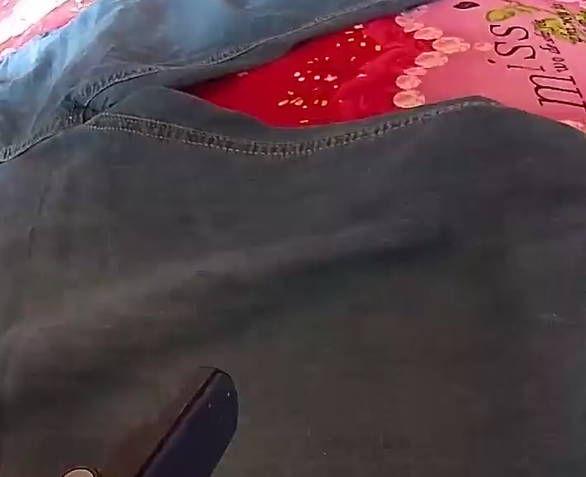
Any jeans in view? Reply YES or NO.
YES
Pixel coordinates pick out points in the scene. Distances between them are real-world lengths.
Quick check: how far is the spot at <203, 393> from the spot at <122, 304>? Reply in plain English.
Estimated: 4.5 inches.
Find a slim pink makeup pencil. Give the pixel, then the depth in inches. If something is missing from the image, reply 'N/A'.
N/A
